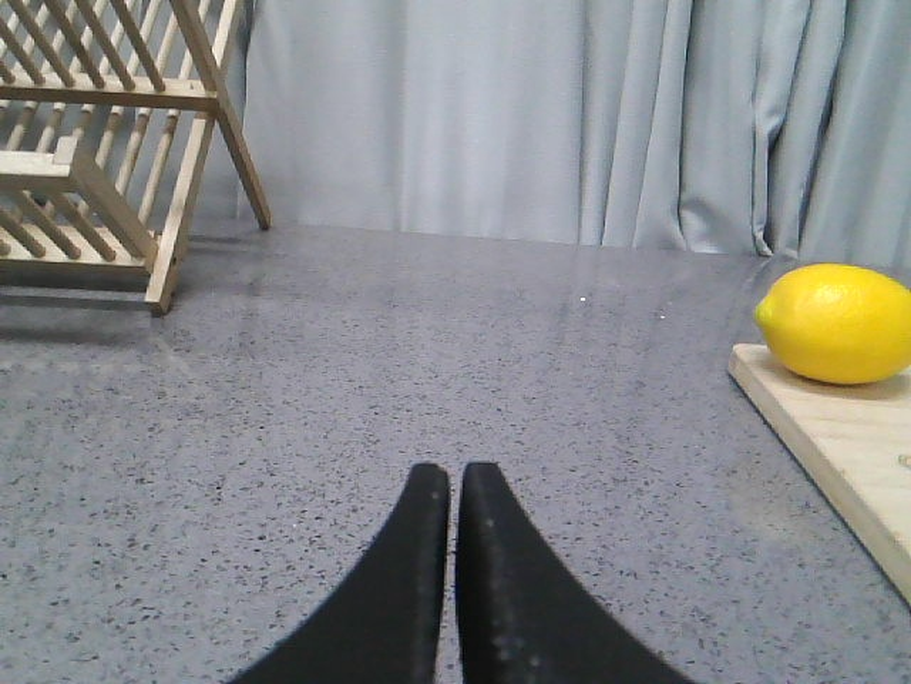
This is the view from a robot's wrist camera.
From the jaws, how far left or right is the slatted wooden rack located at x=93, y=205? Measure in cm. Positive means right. -20.5
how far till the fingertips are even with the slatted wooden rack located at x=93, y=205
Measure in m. 0.311
